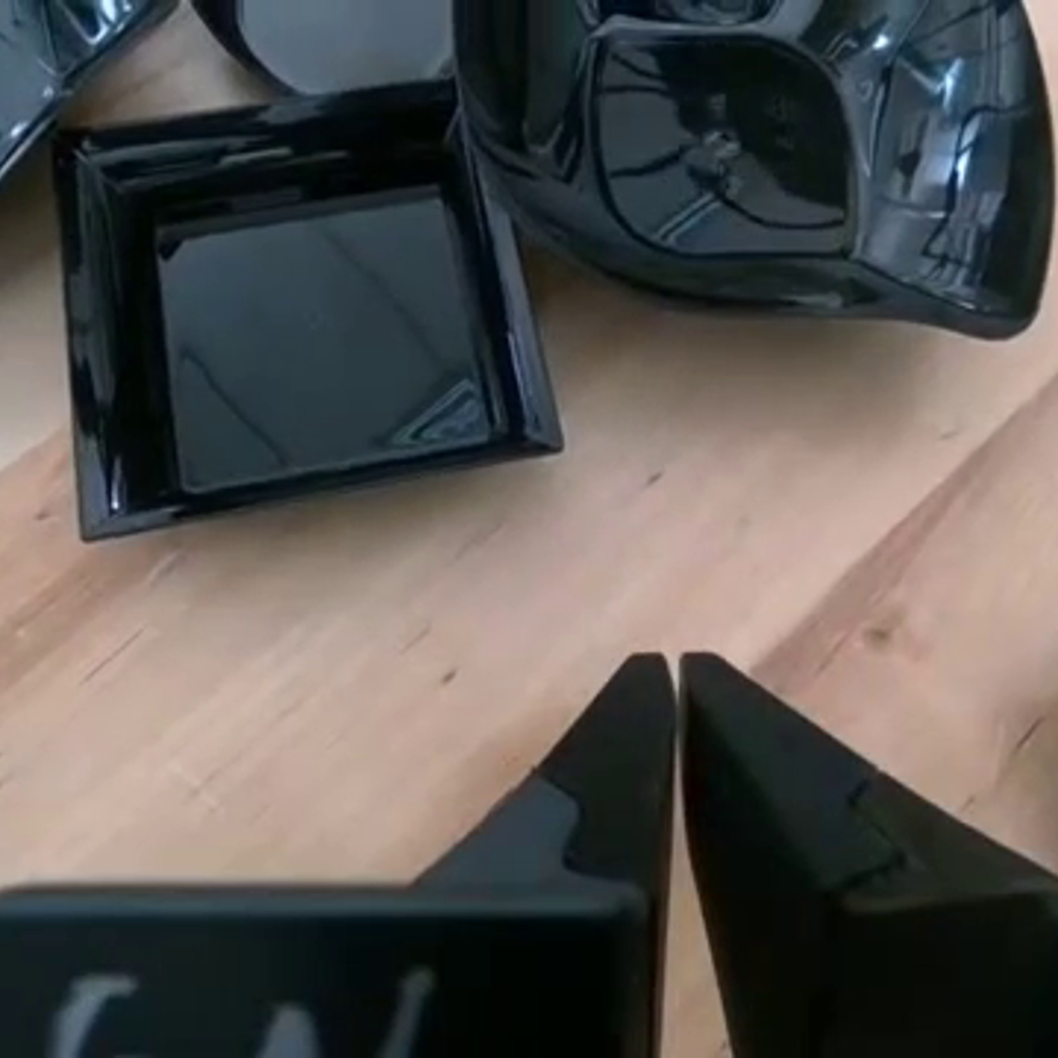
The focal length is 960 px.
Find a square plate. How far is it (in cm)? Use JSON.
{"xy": [307, 295], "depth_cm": 14.5}
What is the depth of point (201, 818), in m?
0.126
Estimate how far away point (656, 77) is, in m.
0.159
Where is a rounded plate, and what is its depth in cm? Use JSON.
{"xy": [762, 148], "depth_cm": 15.6}
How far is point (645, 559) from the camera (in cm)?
13.9
